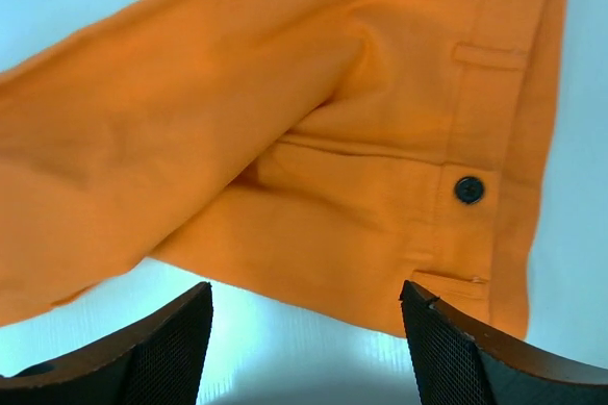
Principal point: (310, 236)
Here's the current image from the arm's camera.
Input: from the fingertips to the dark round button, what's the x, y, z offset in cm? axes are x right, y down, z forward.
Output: 12.3, -5.6, 15.6
